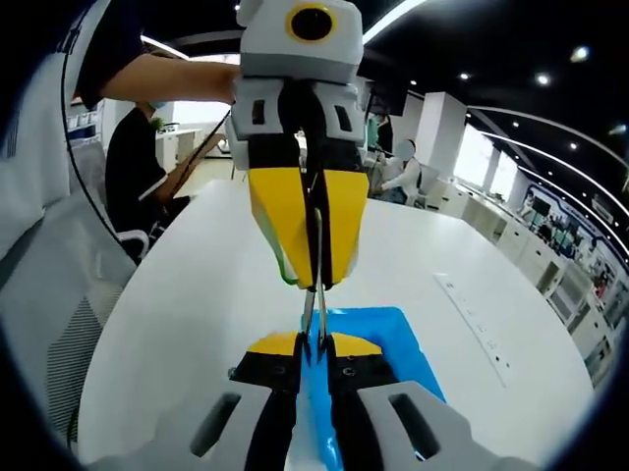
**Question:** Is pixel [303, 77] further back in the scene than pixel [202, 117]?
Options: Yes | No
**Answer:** No

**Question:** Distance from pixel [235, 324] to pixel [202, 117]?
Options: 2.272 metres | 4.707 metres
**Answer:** 4.707 metres

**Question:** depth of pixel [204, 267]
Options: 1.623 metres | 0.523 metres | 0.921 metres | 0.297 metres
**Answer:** 0.297 metres

